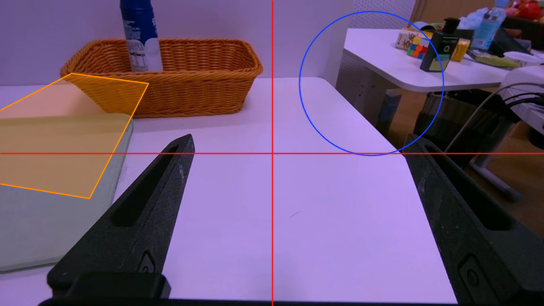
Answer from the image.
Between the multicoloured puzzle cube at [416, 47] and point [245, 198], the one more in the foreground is point [245, 198].
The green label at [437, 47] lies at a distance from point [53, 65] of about 883 millimeters.
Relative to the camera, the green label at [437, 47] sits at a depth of 716 millimeters.
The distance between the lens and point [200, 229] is 289 millimeters.
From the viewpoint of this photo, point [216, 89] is 438 millimeters away.
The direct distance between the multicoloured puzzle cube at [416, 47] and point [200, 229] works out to 879 millimeters.
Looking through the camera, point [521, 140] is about 1981 millimeters away.
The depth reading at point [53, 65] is 527 millimeters.
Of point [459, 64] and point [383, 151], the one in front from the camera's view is point [383, 151].
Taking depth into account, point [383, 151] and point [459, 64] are 635 millimeters apart.
